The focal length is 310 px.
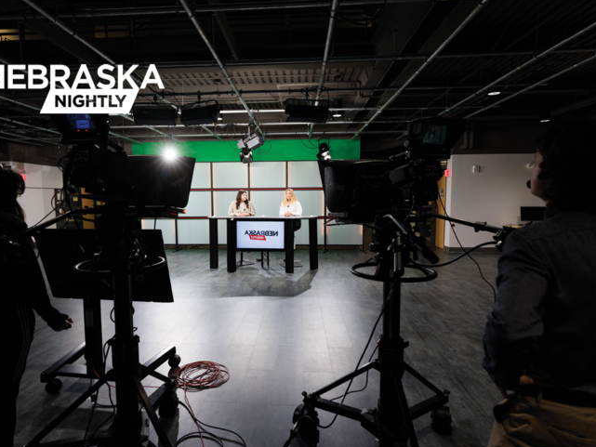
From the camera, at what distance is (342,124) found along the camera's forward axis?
8.41 meters

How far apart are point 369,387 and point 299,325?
3.76 ft

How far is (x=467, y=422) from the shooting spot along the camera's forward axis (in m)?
1.85

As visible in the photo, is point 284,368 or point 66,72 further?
point 66,72

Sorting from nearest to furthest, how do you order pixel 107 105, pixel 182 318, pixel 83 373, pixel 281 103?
1. pixel 83 373
2. pixel 182 318
3. pixel 107 105
4. pixel 281 103

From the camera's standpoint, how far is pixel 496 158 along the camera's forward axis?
24.0 feet

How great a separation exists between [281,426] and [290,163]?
279 inches

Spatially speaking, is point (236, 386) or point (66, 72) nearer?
point (236, 386)

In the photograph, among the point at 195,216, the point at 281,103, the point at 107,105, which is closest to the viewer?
the point at 107,105

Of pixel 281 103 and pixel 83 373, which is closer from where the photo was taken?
pixel 83 373

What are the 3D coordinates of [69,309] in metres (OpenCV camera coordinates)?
(-2.86, 1.08, 3.74)

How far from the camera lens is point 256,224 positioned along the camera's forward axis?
553 cm

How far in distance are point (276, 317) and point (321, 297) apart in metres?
0.90

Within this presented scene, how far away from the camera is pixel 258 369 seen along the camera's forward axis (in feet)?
7.78

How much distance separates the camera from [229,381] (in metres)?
2.20

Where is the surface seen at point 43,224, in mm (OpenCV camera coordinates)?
(-981, 3, 1143)

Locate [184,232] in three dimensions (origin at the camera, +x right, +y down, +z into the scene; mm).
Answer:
(-3146, 252, 8372)

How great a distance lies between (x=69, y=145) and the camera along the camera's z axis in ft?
3.90

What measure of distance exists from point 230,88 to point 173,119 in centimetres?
138

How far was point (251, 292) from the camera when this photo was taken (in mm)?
4347

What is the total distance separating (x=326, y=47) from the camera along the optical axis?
3635 millimetres

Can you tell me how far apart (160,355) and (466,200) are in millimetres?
7342

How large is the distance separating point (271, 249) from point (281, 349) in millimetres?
2907
